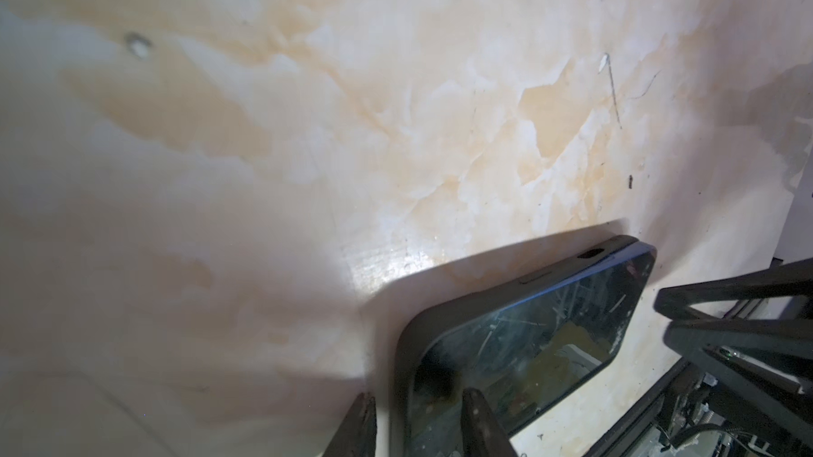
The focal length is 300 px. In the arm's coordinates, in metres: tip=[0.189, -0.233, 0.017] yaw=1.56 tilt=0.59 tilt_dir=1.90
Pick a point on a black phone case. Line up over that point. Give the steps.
Black phone case: at (399, 404)
Spot straight below the gripper: (413, 414)
Error right in the image: about -0.005 m
Error up in the image: about 0.005 m
Image right, in the arm's axes = (cos(yaw), sin(yaw)) = (cos(1.56), sin(1.56)) = (0.011, 1.000)
Image up, in the arm's axes = (-sin(yaw), cos(yaw)) = (-1.000, 0.011)
Move = error right * image right + error up * image up = -0.005 * (0.011, 1.000) + 0.005 * (-1.000, 0.011) = (-0.005, -0.005) m
Target = tip + move = (0.189, -0.233) + (-0.005, -0.005) = (0.184, -0.238) m
Distance to move = sqrt((-0.005)^2 + (-0.005)^2) = 0.007 m
Lined up before the move (within 0.02 m)? 0.007 < 0.02, so yes
